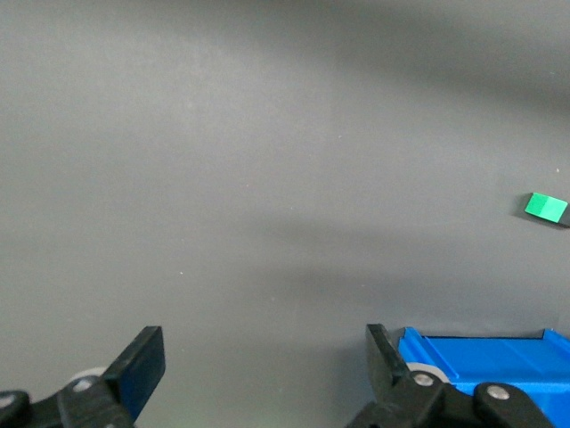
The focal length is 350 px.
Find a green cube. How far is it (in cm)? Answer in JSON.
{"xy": [545, 207], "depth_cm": 56.3}
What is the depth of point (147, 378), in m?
0.135
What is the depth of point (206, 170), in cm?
54.3
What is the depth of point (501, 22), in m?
0.526
